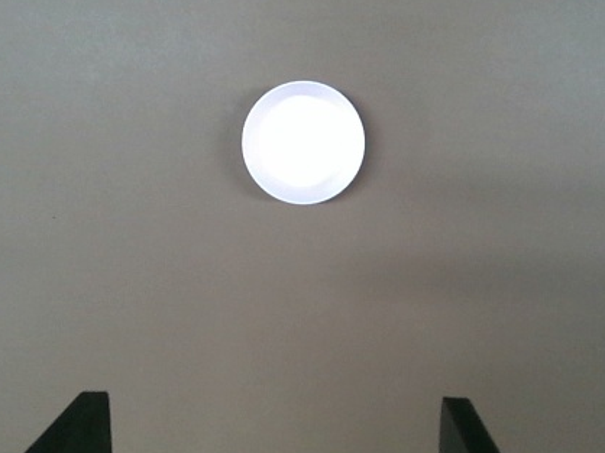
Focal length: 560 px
the white bowl seen at (303,144) sideways distance from gripper = 0.1 cm to the right
the white bowl seen at (303,144) along-axis offset from the gripper tips = 43.2 cm
EE vertical move in image to aim at the white bowl seen at (303,144) = up
